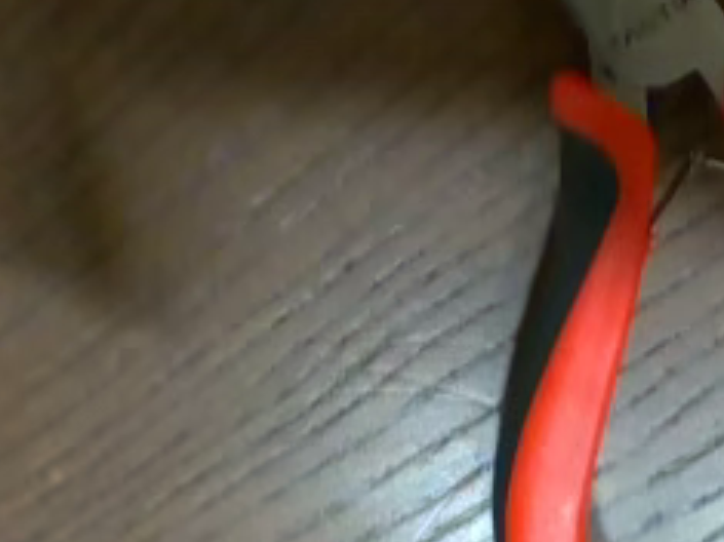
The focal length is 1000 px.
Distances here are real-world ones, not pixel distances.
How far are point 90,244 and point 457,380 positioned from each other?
47 millimetres

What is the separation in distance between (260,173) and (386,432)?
3.6 cm

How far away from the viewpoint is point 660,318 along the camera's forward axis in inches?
4.58

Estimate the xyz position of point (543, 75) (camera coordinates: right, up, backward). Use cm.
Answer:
(2.1, 2.2, -11.1)

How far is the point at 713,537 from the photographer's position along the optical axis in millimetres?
124

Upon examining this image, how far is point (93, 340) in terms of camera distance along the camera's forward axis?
0.131 m

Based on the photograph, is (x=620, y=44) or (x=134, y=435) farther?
(x=134, y=435)

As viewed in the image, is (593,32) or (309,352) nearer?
(593,32)

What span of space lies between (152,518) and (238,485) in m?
0.014

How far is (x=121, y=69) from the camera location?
0.394ft

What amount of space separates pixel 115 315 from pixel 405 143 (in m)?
0.043

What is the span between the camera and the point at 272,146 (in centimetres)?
11.9

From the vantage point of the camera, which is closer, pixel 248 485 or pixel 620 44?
pixel 620 44

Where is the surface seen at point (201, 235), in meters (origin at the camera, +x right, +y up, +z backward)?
(-0.019, 0.004, -0.124)

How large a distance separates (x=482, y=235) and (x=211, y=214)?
32 mm

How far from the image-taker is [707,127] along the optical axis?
0.354 ft

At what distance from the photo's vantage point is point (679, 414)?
119 millimetres

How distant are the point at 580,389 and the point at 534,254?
0.018 metres

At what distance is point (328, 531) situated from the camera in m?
0.134

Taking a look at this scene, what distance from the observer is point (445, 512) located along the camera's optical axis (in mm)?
129

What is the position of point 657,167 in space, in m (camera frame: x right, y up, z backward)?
(0.034, 0.012, -0.111)
